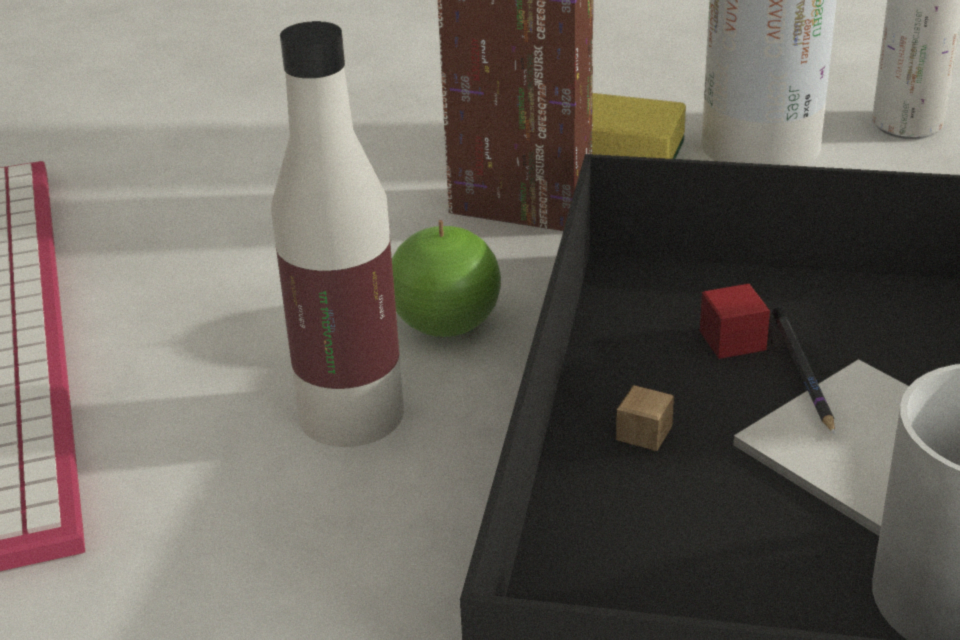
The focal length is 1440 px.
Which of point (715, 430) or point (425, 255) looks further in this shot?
point (425, 255)

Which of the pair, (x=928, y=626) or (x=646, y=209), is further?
(x=646, y=209)

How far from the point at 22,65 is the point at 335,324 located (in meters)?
0.638

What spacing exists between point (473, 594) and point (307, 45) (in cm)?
27.0

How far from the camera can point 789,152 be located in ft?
3.401

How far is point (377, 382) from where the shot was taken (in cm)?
78.1

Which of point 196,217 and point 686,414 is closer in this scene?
point 686,414

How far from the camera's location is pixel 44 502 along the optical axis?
2.432ft

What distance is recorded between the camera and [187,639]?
2.232 ft

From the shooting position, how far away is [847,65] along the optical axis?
1194mm

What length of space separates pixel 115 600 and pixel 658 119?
21.43 inches

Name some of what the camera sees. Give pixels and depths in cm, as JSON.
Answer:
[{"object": "cube", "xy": [644, 418], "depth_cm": 77.0}, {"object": "block", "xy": [734, 321], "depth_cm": 83.5}]

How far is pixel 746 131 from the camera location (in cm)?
103.0

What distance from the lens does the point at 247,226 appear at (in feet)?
3.298

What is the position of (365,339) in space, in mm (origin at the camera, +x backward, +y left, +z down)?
(-762, 61, 10)

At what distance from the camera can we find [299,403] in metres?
0.799

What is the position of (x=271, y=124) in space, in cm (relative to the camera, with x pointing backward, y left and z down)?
(-113.9, 16.5, -15.5)

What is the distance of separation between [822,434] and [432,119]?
477 millimetres
